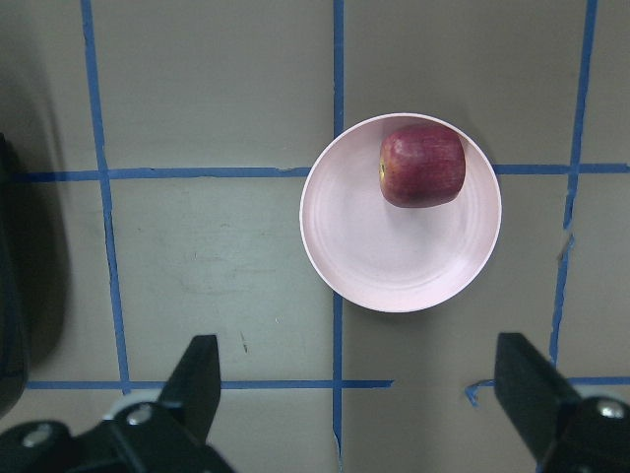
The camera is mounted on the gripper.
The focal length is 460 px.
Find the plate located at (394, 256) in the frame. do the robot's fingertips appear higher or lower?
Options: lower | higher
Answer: lower
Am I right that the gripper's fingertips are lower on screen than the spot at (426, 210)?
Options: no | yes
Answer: yes
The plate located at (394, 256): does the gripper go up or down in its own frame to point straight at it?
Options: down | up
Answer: down
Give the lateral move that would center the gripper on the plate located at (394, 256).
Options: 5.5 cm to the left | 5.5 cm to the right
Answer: 5.5 cm to the right
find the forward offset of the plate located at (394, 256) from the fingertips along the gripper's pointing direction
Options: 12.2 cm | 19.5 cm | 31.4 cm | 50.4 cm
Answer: 31.4 cm
